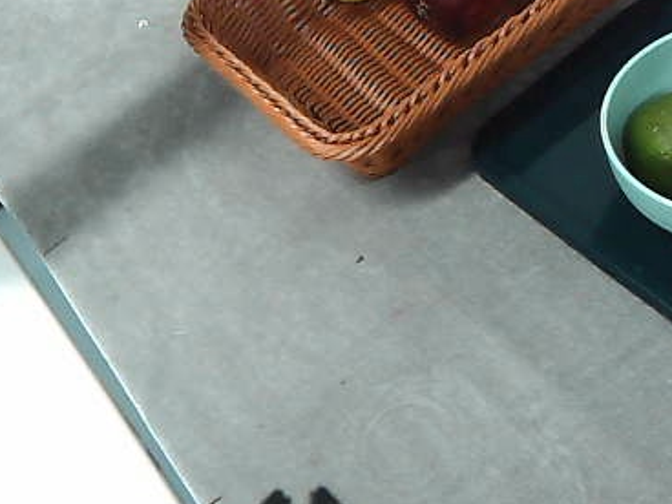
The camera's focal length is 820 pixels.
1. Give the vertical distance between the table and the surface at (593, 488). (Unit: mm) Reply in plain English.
It's 0 millimetres up.
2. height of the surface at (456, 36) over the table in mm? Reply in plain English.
Its height is 24 millimetres.
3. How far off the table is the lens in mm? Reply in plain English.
It's 382 millimetres up.
